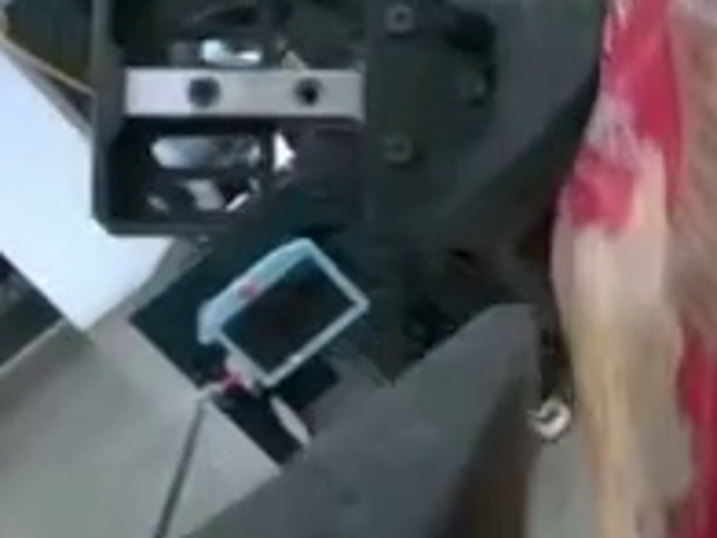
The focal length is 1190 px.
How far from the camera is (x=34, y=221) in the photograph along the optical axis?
4.835m

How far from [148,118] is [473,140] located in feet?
0.217

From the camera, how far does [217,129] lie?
0.241 metres

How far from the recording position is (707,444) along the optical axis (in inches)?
3.30

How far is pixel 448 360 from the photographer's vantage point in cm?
9.2

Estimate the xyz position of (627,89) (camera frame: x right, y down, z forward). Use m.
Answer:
(0.021, -0.014, 0.089)

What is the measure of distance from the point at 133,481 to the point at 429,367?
14.083ft

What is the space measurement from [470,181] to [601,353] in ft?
0.392

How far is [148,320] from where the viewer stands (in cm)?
270.6

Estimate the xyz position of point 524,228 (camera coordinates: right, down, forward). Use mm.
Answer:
(30, -7, 208)

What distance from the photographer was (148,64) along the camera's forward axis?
24.1cm

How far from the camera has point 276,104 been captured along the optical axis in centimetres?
23.8

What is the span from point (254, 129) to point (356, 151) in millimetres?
21

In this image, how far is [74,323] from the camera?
16.377ft

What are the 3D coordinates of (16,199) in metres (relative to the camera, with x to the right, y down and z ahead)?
(-1.272, -0.282, 4.816)

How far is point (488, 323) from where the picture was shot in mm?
99
